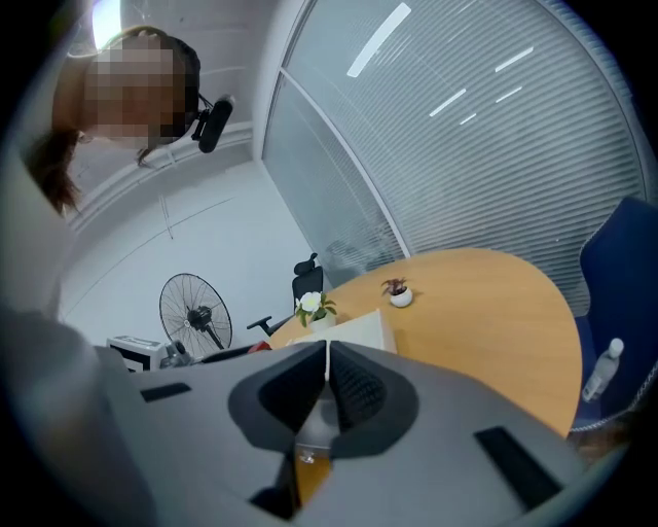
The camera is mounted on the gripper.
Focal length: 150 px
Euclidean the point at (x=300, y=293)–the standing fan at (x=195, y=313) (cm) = 95.3
